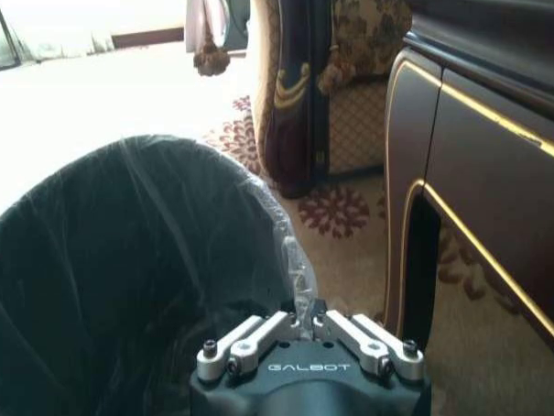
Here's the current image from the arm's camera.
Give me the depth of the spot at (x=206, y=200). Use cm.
roughly 24.5 cm
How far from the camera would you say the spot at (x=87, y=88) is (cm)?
roughly 201.7 cm
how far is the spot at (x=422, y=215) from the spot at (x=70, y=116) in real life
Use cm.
roughly 186.4 cm
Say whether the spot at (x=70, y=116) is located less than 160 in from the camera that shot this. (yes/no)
yes
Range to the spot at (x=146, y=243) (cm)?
roughly 25.9 cm
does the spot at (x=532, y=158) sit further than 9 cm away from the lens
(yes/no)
yes
